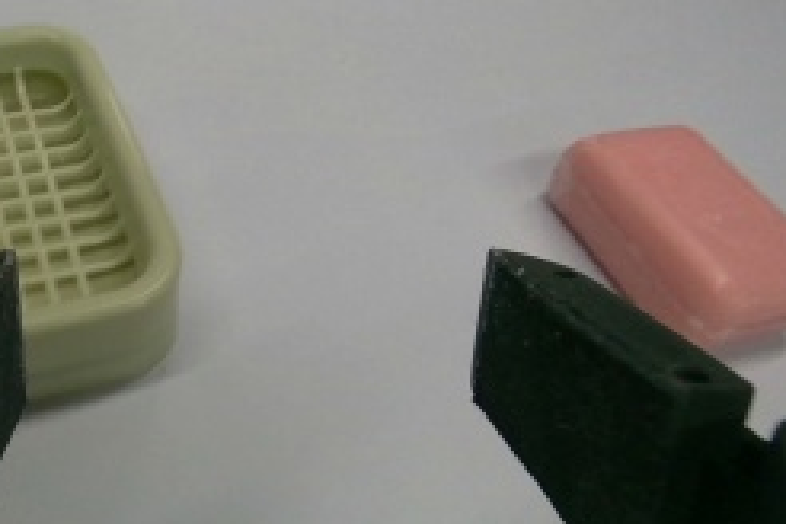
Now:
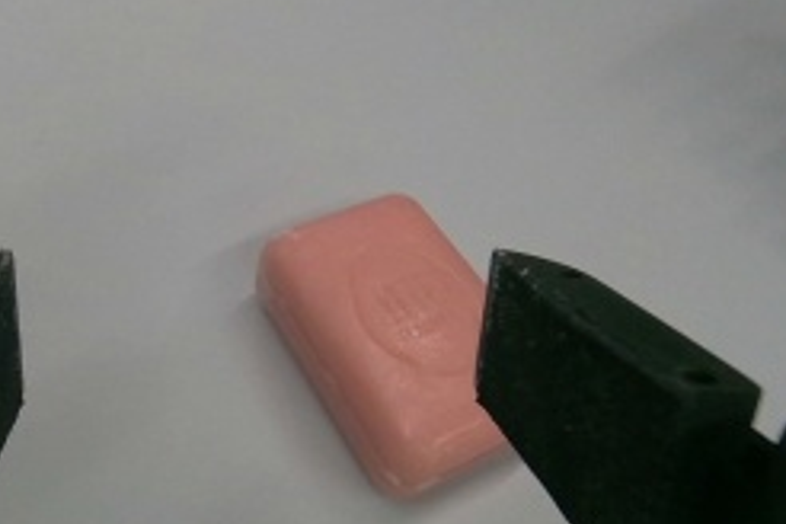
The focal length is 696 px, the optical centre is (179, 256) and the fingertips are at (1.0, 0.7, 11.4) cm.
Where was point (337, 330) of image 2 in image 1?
[646, 209]
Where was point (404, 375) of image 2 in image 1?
[710, 246]
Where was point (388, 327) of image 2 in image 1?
[691, 213]
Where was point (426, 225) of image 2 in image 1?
[709, 150]
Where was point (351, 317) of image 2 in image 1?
[658, 202]
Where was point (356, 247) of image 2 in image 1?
[652, 156]
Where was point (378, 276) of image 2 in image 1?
[674, 180]
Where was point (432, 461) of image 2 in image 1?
[739, 310]
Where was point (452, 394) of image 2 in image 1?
[754, 265]
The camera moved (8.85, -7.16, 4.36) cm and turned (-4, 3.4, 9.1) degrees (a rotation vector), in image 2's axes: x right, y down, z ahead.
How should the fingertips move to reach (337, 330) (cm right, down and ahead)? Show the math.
Match in image 1: (646, 209)
Lens distortion: small
Without the rotation = (646, 209) rotated by (4, -3.4, -9.1) degrees = (576, 94)
Parallax in x = 576 - 337 = 239 px
Pixels from centre = 576 - 179 = 397 px
Depth = (focal length * move right - pixels from centre * move ahead) / parallax = (696 * 8.85 - 397 * 4.36) / 239 = (6159.6 - 1730.92) / 239 = 4428.68 / 239 = 18.5 cm
Right of the camera = (x - centre x) * depth / focal length = (337 - 179) * 18.5 / 696 = 4.2 cm
Down from the camera = (y - centre y) * depth / focal length = (330 - 256) * 18.5 / 696 = 2.0 cm
Offset = (right, down, depth) - fingertips = (4.2, 2.0, 18.5) - (1.0, 0.7, 11.4) = (3.2, 1.3, 7.1) cm
Is that point where the fingertips would close? no
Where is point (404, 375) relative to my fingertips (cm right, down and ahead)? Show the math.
Match in image 1: (710, 246)
Lens distortion: small
Without the rotation = (710, 246) rotated by (4, -3.4, -9.1) degrees = (640, 121)
Parallax in y = 121 - 375 = -254 px
Pixels from centre = 121 - 256 = -135 px
Depth = (focal length * move down - pixels from centre * move ahead) / parallax = (696 * (-7.16) - (-135) * 4.36) / (-254) = (-4983.36 - (-588.6)) / (-254) = -4394.76 / (-254) = 17.3 cm
Right of the camera = (x - centre x) * depth / focal length = (404 - 179) * 17.3 / 696 = 5.6 cm
Down from the camera = (y - centre y) * depth / focal length = (375 - 256) * 17.3 / 696 = 3.0 cm
Offset = (right, down, depth) - fingertips = (5.6, 3.0, 17.3) - (1.0, 0.7, 11.4) = (4.6, 2.3, 5.9) cm
Is that point where the fingertips would close? no
